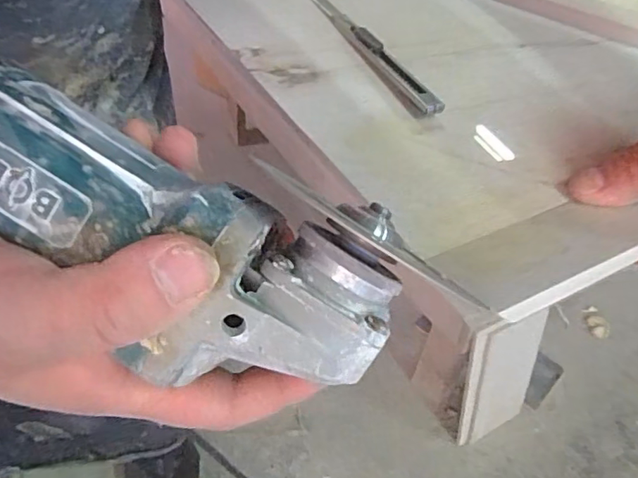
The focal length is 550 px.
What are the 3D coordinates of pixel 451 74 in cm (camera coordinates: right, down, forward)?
(7.9, -9.7, 32.7)

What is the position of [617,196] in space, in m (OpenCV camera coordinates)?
(0.129, -0.018, 0.234)

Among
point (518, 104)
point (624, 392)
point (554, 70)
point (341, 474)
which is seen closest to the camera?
point (518, 104)

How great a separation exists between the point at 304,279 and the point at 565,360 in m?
1.245

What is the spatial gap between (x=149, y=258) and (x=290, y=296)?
0.147 ft

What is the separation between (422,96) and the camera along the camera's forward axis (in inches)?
11.38

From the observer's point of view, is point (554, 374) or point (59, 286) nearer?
point (59, 286)

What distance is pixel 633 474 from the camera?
1.071 meters

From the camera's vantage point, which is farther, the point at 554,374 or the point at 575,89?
the point at 554,374

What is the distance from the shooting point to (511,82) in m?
0.322

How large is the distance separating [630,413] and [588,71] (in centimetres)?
109.9

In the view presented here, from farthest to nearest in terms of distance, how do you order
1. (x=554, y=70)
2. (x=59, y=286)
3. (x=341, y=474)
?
(x=341, y=474) > (x=554, y=70) > (x=59, y=286)

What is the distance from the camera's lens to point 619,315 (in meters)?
1.333

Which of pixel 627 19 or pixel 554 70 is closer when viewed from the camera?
pixel 554 70

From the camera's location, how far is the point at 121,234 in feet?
0.570

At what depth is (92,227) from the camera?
0.174m

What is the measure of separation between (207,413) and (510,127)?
0.679 ft

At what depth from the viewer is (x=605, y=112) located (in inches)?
11.69

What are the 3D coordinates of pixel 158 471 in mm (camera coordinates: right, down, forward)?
(-260, 377, 894)

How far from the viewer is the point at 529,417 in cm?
115.3

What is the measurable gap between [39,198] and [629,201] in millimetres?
228

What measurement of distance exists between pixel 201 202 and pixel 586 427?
3.993 feet

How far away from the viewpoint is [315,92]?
300 mm
